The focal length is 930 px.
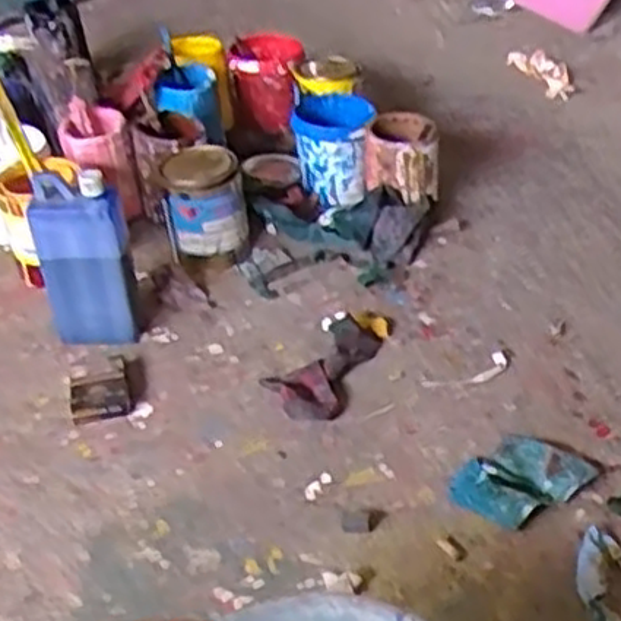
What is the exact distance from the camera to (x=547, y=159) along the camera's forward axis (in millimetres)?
1519

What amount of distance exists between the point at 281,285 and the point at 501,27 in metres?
1.056

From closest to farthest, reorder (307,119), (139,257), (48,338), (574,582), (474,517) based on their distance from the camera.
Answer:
(574,582), (474,517), (48,338), (139,257), (307,119)

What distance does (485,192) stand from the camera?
144.6 cm

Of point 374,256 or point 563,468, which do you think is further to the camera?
point 374,256

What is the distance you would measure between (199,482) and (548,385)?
0.415 metres

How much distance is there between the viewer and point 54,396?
110.0 cm

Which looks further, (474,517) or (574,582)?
(474,517)

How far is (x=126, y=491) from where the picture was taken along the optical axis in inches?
38.50

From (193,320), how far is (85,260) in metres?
0.160

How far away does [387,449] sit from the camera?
1.004 m

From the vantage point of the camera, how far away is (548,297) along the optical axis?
1215 mm

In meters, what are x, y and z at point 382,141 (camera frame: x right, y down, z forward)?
(0.101, -0.234, 1.308)

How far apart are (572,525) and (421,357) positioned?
0.320m

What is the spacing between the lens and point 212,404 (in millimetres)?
1081

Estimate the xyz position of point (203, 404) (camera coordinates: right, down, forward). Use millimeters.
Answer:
(-122, 109, 1081)

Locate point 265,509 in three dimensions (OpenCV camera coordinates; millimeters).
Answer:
(-46, 202, 936)

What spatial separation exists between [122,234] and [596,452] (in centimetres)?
59.8

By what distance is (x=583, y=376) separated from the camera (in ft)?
3.521

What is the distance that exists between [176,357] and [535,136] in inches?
31.51

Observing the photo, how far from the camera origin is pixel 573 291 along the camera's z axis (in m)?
1.220

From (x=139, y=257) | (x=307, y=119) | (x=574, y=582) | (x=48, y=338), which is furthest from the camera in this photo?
(x=307, y=119)

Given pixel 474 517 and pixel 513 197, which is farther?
pixel 513 197
